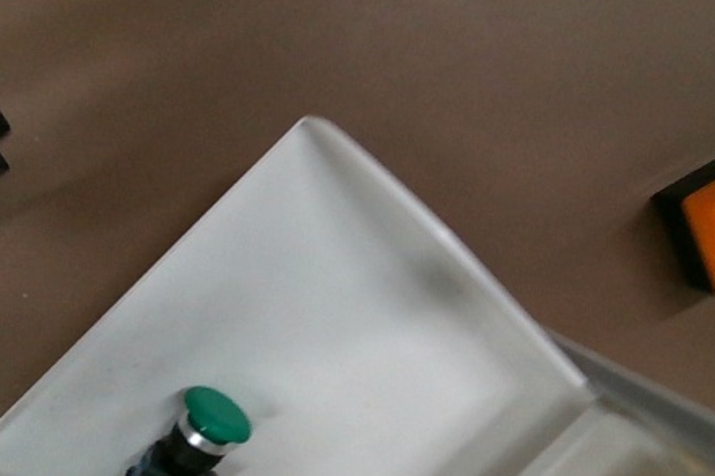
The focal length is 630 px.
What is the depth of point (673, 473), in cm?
27.6
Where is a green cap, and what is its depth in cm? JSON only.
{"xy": [218, 419], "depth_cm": 30.9}
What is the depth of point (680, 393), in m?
0.464
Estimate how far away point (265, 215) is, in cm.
32.0
